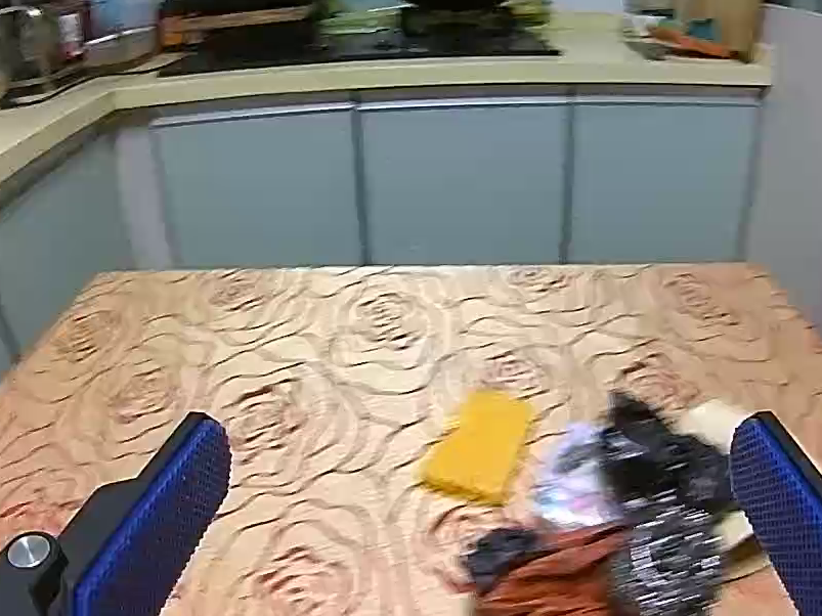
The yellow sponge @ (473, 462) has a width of 4cm.
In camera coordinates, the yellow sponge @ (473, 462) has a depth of 33cm.
